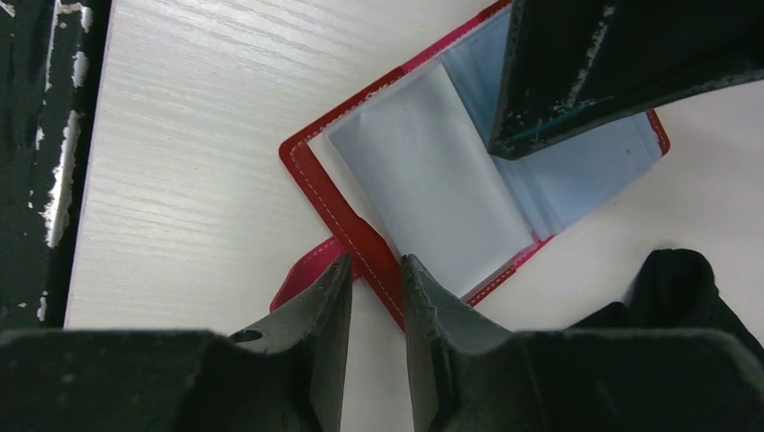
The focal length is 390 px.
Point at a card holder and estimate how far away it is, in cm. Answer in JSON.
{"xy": [454, 206], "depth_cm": 16.1}
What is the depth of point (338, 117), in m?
0.15
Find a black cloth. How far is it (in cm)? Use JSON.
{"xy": [677, 301], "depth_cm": 19.1}
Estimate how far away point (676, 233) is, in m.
0.21
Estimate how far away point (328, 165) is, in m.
0.15
